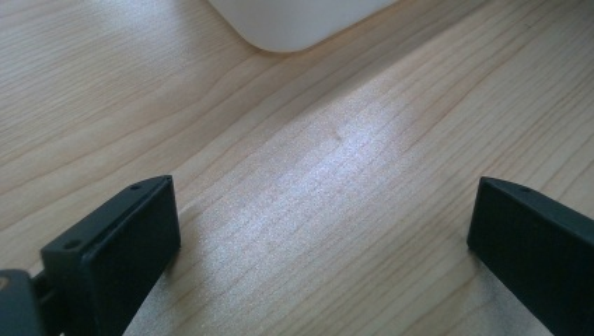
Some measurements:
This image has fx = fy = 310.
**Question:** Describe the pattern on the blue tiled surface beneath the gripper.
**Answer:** The surface isn't blue tile; it is light brown with a wood grain pattern.

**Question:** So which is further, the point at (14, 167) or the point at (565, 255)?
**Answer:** The point at (14, 167).

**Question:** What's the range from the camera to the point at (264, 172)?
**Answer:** 111 millimetres.

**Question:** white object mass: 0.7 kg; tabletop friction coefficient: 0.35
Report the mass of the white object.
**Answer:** The white object has a mass of 0.7 kg.

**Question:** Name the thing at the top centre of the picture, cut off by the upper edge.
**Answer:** a smooth white object with a rounded corner

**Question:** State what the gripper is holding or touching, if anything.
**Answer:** nothing

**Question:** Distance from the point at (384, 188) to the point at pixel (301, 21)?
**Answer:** 71 millimetres.

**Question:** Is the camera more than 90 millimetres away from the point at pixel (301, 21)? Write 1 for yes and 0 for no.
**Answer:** 1

